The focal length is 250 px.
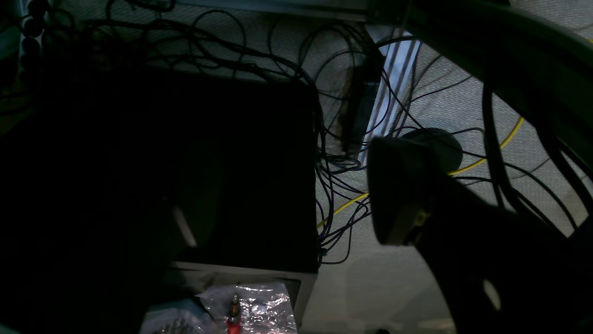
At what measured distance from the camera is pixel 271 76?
35.0 cm

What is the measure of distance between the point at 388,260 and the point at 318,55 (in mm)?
450

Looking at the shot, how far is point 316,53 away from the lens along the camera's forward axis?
0.329m

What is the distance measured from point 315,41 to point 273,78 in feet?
0.246

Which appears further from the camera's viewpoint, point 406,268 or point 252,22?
point 406,268

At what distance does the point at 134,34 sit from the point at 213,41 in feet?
0.334

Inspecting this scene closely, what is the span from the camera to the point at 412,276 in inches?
23.13

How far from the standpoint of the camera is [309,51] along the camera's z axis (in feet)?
1.077

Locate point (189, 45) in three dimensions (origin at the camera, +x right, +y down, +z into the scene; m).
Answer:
(-0.147, -0.163, 0.329)

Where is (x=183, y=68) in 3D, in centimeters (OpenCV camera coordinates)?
(-16.5, -14.0, 35.0)

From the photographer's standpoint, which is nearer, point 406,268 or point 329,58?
point 329,58

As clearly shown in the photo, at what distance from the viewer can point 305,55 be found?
0.332 meters

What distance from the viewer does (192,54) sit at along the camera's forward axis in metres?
0.336

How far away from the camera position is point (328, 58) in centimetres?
33.2

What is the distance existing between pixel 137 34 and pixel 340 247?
502mm

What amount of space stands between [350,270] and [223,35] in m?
0.527

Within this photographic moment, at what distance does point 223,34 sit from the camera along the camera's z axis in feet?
1.047

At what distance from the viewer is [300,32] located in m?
0.315

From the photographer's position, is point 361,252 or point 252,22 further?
point 361,252

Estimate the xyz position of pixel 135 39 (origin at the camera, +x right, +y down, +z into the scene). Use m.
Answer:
(-0.216, -0.170, 0.325)

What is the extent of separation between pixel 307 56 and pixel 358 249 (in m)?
0.399
